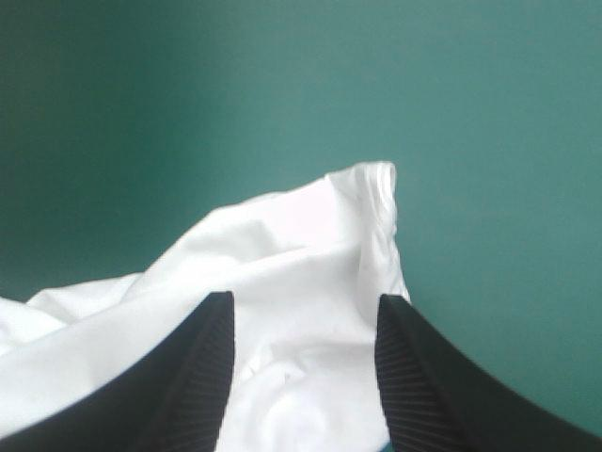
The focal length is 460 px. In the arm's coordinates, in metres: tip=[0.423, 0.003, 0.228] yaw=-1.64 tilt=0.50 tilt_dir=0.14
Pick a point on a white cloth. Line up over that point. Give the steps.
White cloth: at (306, 256)
Where the gripper would land: (327, 294)
Gap right in the image: about -0.010 m
Gap up in the image: about 0.019 m
Image right, in the arm's axes = (cos(yaw), sin(yaw)) = (cos(-1.64), sin(-1.64)) = (-0.069, -0.998)
Image up, in the arm's axes = (-sin(yaw), cos(yaw)) = (0.998, -0.069)
Move = gap right * image right + gap up * image up = -0.010 * (-0.069, -0.998) + 0.019 * (0.998, -0.069) = (0.020, 0.009) m
New position = tip + move = (0.423, 0.003) + (0.020, 0.009) = (0.443, 0.012) m
Distance to move = sqrt(0.020^2 + 0.009^2) = 0.022 m
Lined up already (within 0.02 m)? 0.022 >= 0.02, so no
